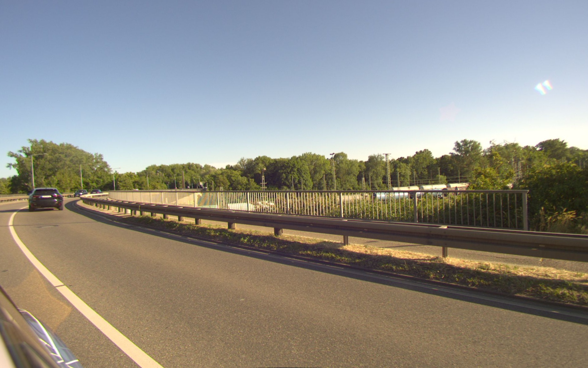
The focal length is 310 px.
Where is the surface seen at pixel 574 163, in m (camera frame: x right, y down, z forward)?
(6.55, -0.43, 7.00)

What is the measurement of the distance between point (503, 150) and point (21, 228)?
756 inches

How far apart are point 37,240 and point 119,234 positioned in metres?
2.08

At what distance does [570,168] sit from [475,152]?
4682 mm

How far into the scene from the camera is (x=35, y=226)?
1293 centimetres

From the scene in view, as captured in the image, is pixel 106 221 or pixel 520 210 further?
pixel 106 221

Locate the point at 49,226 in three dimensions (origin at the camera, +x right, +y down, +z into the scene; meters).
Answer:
(-9.86, 1.74, 12.57)

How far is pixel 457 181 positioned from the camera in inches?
536

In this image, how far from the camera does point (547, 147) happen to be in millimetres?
7790

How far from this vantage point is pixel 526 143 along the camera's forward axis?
12137 mm

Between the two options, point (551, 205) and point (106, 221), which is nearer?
point (551, 205)

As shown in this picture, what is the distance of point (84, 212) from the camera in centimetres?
1891

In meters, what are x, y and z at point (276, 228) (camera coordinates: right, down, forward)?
(-0.41, 1.34, 9.25)

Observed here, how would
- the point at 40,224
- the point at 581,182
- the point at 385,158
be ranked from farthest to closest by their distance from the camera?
the point at 385,158, the point at 40,224, the point at 581,182

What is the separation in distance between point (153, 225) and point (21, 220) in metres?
8.82

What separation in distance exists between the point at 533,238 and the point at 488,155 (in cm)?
898

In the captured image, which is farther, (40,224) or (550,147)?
(40,224)

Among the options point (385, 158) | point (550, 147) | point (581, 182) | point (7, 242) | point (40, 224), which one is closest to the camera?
point (581, 182)

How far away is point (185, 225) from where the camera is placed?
399 inches

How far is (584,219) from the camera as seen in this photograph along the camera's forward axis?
6.49 meters

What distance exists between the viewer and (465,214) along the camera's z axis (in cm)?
809

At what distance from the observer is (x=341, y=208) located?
1158 centimetres

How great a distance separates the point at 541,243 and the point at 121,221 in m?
15.0
